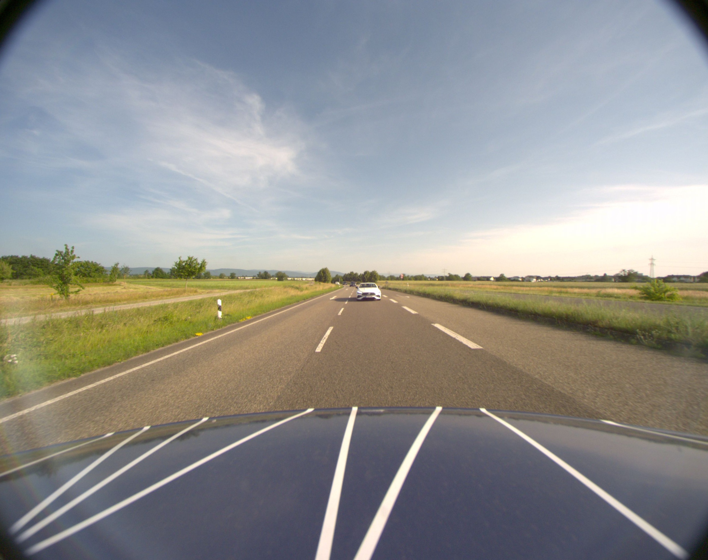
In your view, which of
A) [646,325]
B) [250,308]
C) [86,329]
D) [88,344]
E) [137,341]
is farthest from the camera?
[250,308]

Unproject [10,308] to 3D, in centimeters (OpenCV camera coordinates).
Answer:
(-2039, 152, 1471)

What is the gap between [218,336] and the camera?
8255 mm

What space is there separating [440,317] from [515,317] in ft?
9.06

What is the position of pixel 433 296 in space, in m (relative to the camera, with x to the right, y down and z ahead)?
(6.45, 1.15, 20.56)

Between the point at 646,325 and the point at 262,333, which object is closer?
the point at 646,325

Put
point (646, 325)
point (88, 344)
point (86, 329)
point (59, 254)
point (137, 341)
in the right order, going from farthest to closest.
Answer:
1. point (59, 254)
2. point (86, 329)
3. point (137, 341)
4. point (88, 344)
5. point (646, 325)

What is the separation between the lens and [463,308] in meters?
13.3

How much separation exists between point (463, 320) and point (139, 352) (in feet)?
33.2

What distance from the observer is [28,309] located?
15458 mm

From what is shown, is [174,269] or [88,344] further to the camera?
[174,269]

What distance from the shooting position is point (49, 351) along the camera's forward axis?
6.78 meters

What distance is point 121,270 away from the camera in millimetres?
48860

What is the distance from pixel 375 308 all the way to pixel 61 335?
12730 millimetres

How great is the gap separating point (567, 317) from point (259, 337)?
376 inches

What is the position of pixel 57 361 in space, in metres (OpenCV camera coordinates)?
(-7.05, 1.85, 5.88)

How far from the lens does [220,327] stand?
361 inches

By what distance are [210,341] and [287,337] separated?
2335 mm

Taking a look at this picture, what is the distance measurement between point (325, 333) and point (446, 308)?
8.09 metres

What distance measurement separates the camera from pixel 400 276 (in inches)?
2589

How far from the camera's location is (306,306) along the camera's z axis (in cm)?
1722

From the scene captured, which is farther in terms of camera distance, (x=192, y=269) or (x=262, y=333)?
(x=192, y=269)

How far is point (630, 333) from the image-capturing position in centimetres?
581
